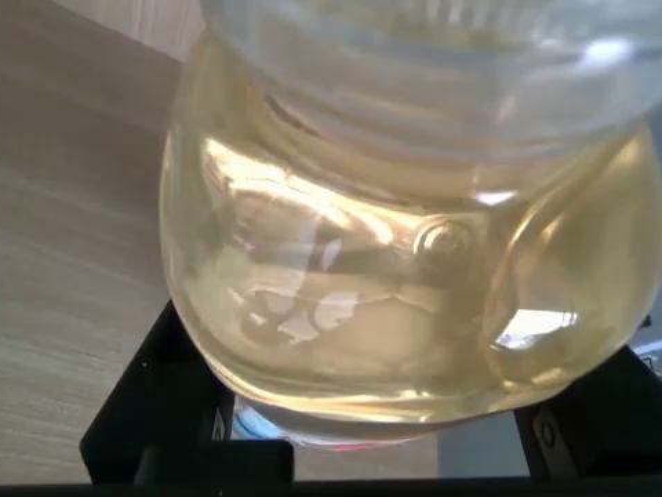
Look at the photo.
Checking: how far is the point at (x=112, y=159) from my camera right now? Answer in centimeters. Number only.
39.8

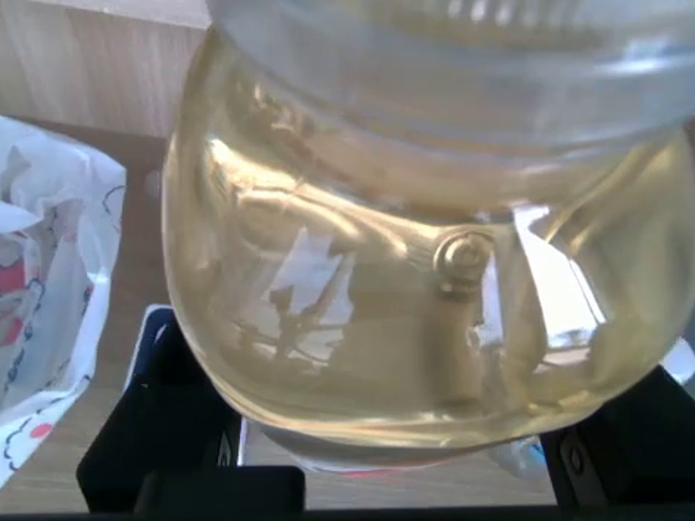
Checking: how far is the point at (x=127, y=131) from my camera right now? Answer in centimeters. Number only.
59.9

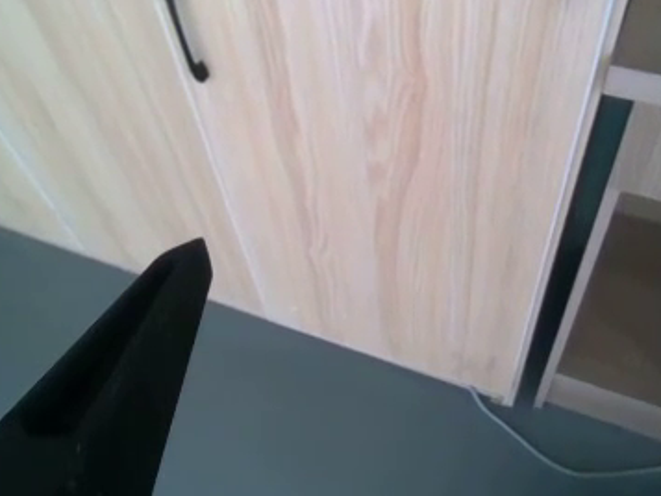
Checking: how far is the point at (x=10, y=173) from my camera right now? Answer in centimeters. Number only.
108.5

